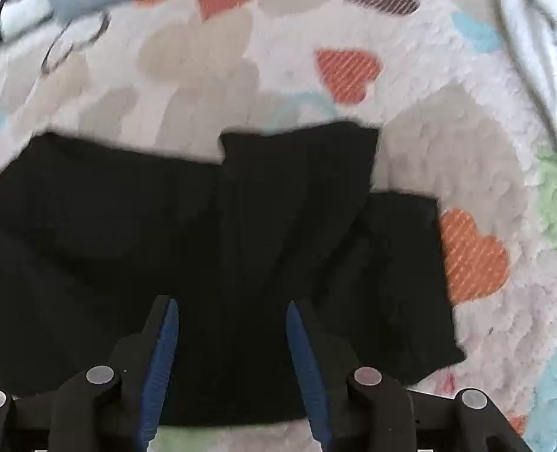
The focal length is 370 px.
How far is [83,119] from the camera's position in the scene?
0.959 ft

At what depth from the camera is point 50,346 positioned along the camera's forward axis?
0.194m

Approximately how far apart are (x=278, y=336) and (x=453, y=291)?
104 mm

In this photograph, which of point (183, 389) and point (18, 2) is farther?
point (18, 2)

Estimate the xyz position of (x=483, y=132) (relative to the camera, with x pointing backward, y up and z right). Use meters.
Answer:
(-0.233, 0.066, 0.154)

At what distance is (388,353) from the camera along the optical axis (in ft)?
0.584

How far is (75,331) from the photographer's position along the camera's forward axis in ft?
0.644

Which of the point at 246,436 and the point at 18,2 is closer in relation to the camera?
the point at 246,436

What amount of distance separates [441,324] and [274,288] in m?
0.097

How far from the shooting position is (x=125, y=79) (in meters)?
0.304

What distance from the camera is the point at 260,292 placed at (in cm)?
19.9

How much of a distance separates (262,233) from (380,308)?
0.080 m

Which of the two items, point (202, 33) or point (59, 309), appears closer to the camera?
point (59, 309)

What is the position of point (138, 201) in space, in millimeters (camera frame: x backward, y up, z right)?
(-232, 16, -94)

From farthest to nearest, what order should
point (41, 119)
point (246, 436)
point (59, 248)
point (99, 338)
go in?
1. point (41, 119)
2. point (59, 248)
3. point (99, 338)
4. point (246, 436)

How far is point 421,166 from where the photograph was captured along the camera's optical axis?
0.233 m

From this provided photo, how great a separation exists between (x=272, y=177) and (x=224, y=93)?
0.334 feet

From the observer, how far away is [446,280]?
0.197 metres

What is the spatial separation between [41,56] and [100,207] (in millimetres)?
318

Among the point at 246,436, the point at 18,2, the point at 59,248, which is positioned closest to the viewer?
the point at 246,436

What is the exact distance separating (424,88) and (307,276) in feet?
0.581

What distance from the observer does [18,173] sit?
0.251m

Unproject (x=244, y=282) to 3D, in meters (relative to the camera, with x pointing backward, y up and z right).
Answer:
(-0.202, -0.032, -0.019)
